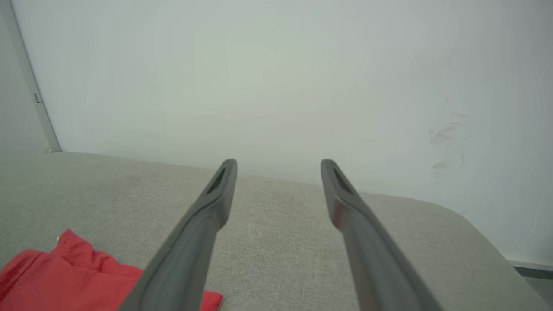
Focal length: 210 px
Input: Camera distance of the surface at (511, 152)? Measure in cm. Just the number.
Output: 54.5
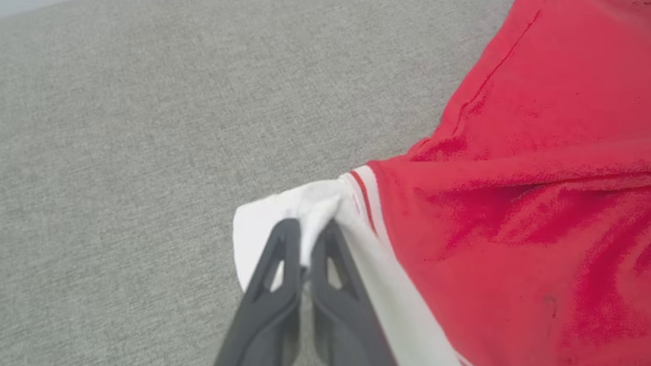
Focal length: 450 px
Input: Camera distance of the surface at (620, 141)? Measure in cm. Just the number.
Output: 24.3
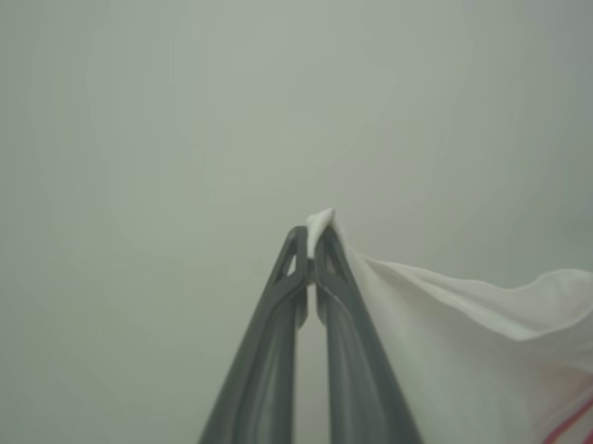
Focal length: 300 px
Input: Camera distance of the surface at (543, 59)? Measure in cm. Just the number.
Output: 46.7
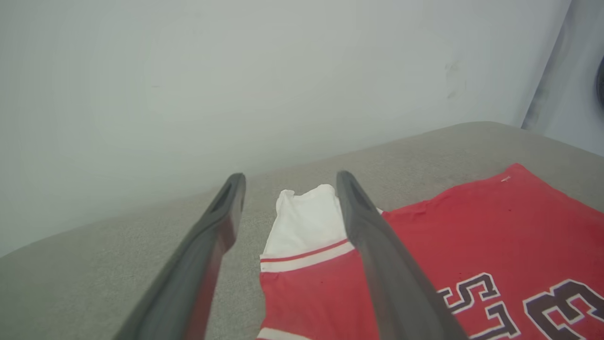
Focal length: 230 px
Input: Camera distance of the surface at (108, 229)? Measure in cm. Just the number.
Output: 34.9
